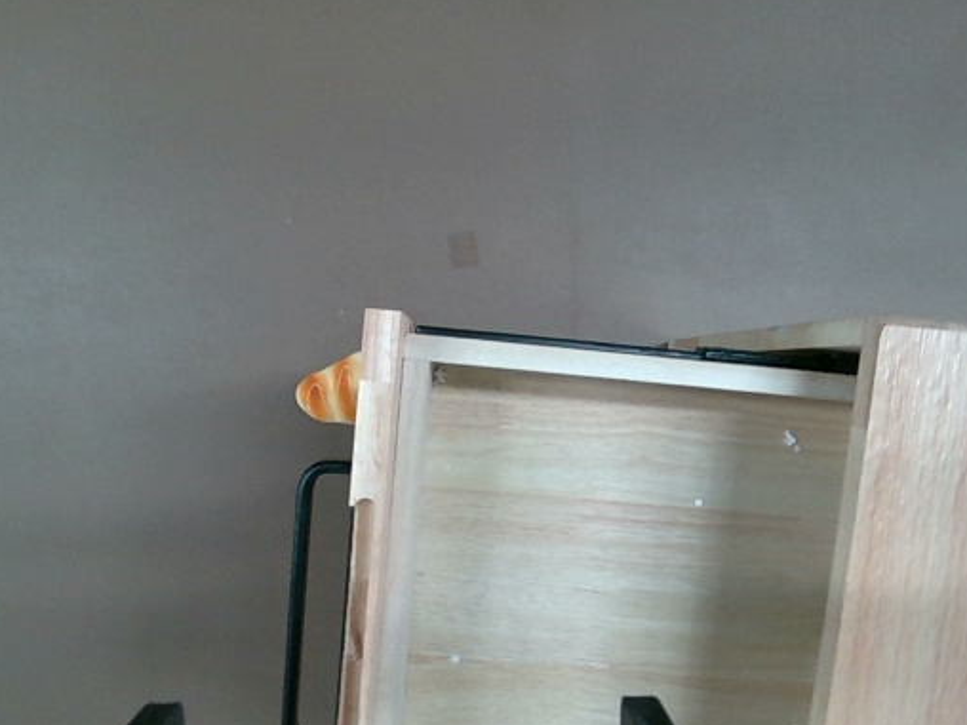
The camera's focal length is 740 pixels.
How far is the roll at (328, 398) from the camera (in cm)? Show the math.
True size ~ 4.6 cm
Edges: (328, 368), (328, 423)
Size in pixels = 423 - 368 = 55 px
Depth = focal length * true size / size in pixels = 740 * 4.6 / 55 = 61.9 cm
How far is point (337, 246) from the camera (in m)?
0.635
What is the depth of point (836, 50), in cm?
62.1
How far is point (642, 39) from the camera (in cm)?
61.9
